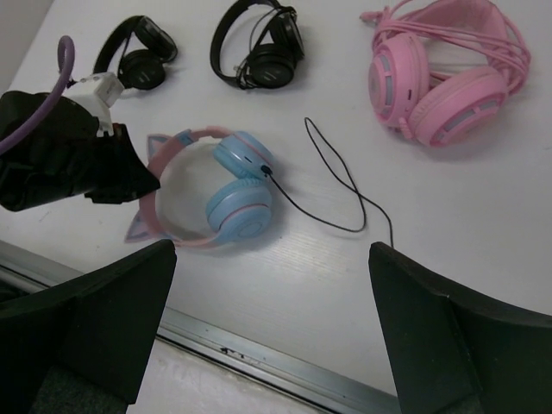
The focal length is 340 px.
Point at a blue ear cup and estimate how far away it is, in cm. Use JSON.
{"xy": [238, 213], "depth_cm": 40.8}
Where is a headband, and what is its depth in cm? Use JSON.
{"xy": [164, 147], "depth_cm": 49.5}
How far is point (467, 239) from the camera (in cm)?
39.0
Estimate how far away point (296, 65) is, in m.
0.523
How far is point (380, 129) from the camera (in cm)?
45.6
